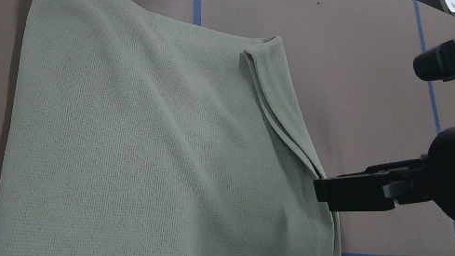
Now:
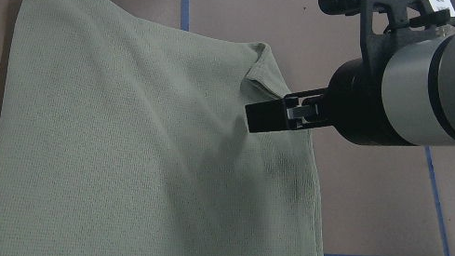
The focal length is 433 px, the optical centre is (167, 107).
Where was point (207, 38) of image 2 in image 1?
[220, 33]
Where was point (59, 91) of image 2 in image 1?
[71, 86]
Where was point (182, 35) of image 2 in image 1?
[196, 30]
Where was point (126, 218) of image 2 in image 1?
[139, 215]
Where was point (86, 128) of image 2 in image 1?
[99, 123]
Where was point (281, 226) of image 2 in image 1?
[295, 225]
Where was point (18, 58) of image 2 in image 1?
[30, 52]
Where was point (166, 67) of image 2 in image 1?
[179, 62]
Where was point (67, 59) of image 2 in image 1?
[80, 53]
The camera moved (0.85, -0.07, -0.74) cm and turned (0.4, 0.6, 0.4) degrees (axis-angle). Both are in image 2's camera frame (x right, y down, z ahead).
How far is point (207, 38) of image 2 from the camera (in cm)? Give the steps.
Same point in image 1: (220, 33)
Lens distortion: small
Without the rotation = (220, 33) rotated by (-0.4, -0.6, -0.4) degrees = (215, 36)
Parallax in x = 215 - 207 = 8 px, too small to triangulate
Depth ≈ 49.0 cm
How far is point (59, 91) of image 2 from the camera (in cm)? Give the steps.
Same point in image 1: (71, 86)
Lens distortion: small
Without the rotation = (71, 86) rotated by (-0.4, -0.6, -0.4) degrees = (66, 90)
Parallax in x = 66 - 59 = 7 px, too small to triangulate
Depth ≈ 38.8 cm
